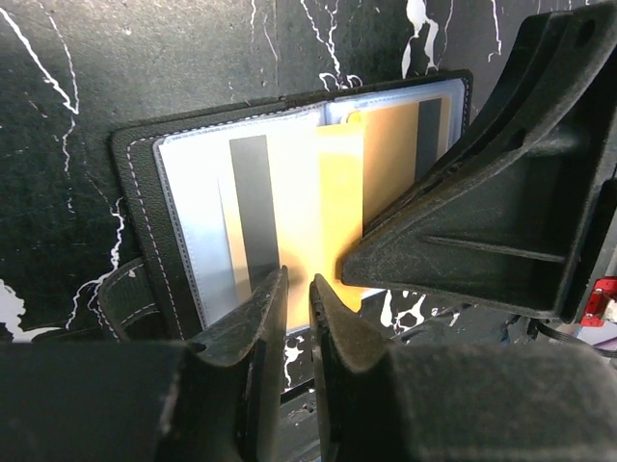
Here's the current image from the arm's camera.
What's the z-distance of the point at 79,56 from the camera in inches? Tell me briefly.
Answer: The depth is 3.9 in.
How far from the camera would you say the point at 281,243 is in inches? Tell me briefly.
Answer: Looks like 5.8 in.
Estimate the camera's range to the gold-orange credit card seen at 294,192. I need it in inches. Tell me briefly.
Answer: Estimated at 5.5 in.
